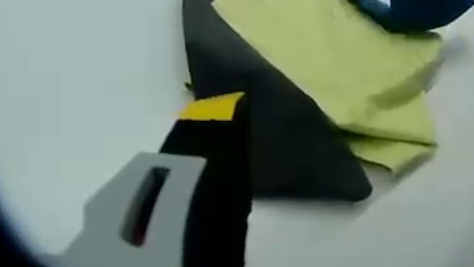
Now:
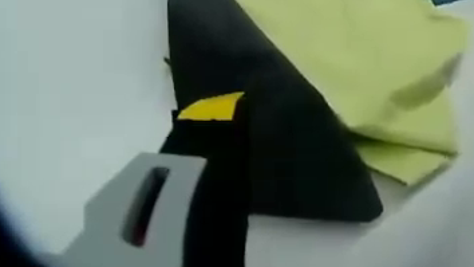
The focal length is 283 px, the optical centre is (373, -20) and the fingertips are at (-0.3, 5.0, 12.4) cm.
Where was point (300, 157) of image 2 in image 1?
[299, 149]
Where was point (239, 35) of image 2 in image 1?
[241, 59]
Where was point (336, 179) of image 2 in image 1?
[329, 166]
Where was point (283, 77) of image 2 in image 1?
[278, 87]
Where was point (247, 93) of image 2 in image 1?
[246, 95]
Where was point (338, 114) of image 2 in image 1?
[328, 115]
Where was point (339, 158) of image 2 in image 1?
[331, 150]
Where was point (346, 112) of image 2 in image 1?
[335, 113]
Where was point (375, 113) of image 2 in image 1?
[360, 113]
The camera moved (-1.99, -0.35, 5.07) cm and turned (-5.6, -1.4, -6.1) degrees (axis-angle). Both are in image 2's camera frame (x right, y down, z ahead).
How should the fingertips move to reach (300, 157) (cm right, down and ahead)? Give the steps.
In image 1: (299, 149)
Lens distortion: large, but it mostly cancels out here
Corrected for the turn = (299, 149) rotated by (5.6, 1.4, 6.1) degrees = (295, 105)
Disparity in y = 105 - 157 = -52 px
Pixels from centre = 105 - (-20) = 125 px
Depth = (focal length * move down - pixels from centre * move ahead) / disparity = (283 * (-0.35) - 125 * 5.07) / (-52) = (-99.05 - 633.75) / (-52) = -732.8 / (-52) = 14.1 cm
Right of the camera ≈ -4.3 cm
Down from the camera ≈ 10.6 cm
Offset = (right, down, depth) - fingertips = (-4.3, 10.6, 14.1) - (-0.3, 5.0, 12.4) = (-4.0, 5.6, 1.7) cm
Between the fingers? no
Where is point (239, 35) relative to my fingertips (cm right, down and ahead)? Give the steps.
In image 1: (241, 59)
Lens distortion: too large to triangulate
Estimated depth ≈ 17.3 cm
Right of the camera ≈ -9.1 cm
Down from the camera ≈ 3.7 cm
Offset = (right, down, depth) - fingertips = (-9.1, 3.7, 17.3) - (-0.3, 5.0, 12.4) = (-8.8, -1.3, 4.9) cm
Between the fingers? no
